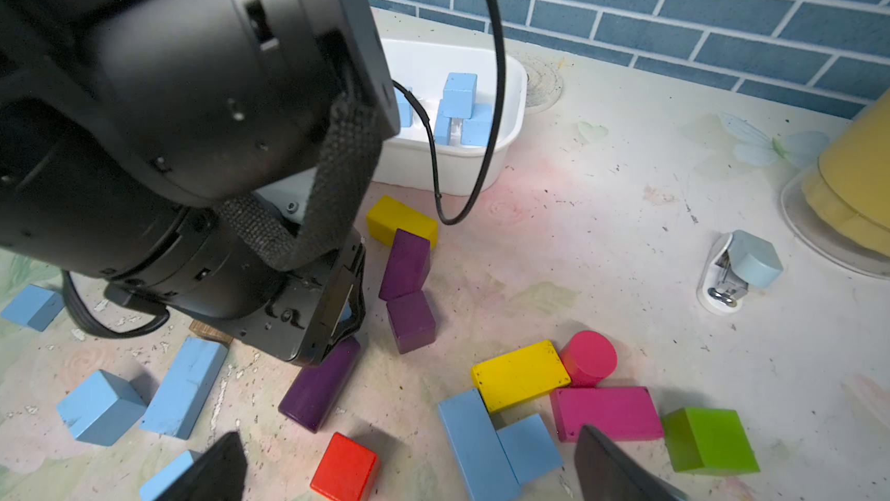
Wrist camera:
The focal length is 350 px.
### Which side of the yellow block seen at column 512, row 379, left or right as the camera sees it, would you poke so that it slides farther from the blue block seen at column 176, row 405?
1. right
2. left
2. left

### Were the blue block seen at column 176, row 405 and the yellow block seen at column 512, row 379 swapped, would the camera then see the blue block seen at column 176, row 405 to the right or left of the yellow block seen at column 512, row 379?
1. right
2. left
1. right

